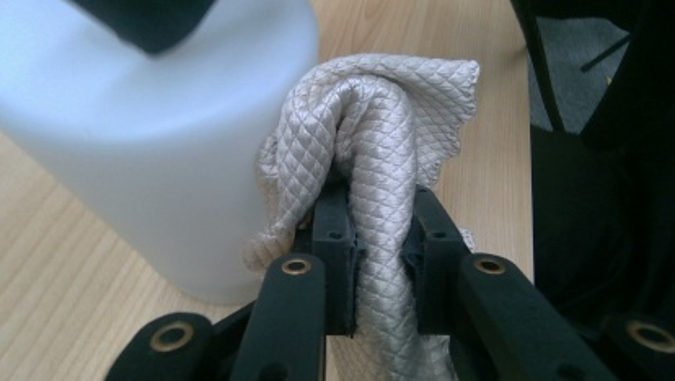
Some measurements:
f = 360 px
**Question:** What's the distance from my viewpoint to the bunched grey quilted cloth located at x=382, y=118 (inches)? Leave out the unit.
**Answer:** 3.4

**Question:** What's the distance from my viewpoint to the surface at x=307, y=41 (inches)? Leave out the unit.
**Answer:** 3.3

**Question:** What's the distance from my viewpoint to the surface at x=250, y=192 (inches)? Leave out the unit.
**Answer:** 3.6

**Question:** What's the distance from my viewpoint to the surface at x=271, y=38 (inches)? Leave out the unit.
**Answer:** 3.7

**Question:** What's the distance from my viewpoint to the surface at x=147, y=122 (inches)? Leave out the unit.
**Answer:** 3.0

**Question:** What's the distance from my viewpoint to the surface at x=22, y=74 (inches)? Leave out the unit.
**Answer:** 3.0

